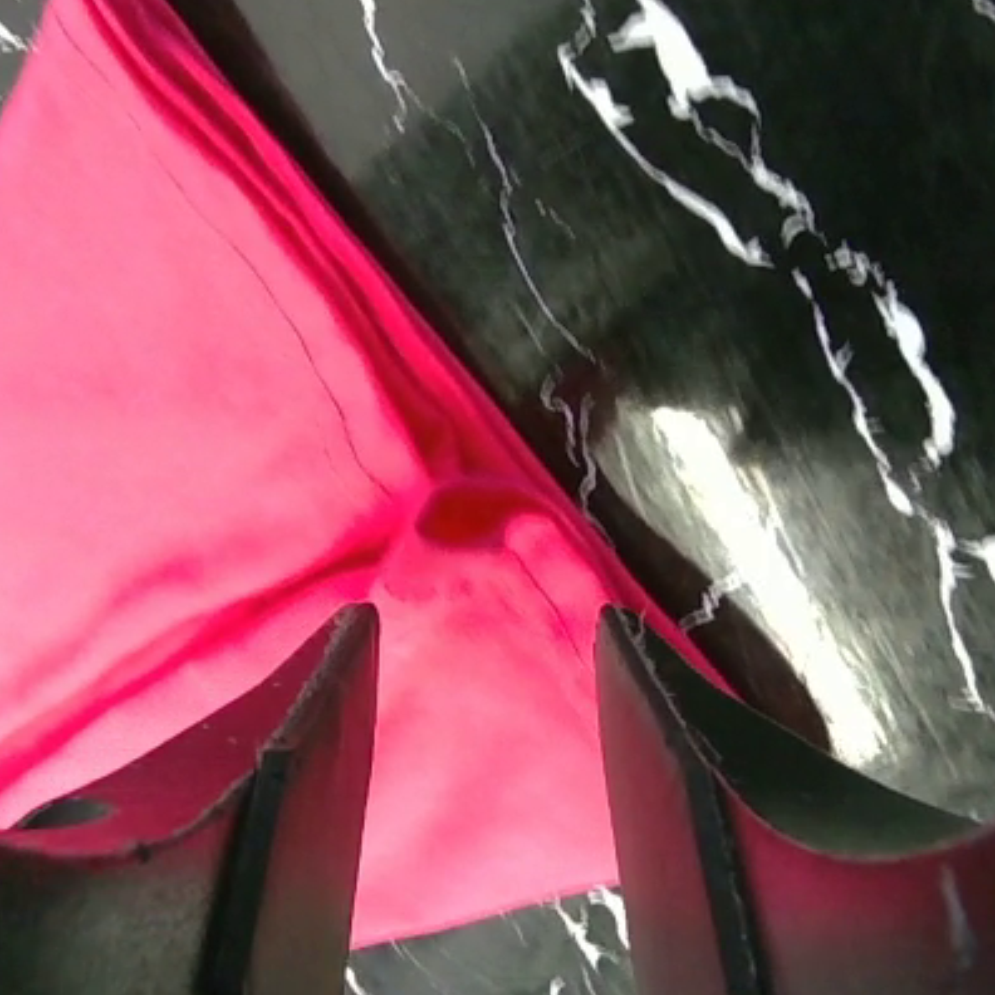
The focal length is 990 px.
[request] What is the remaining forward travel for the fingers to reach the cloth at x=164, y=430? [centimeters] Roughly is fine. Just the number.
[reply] 7
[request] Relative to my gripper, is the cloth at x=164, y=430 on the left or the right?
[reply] left
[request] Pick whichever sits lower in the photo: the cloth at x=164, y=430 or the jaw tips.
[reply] the jaw tips
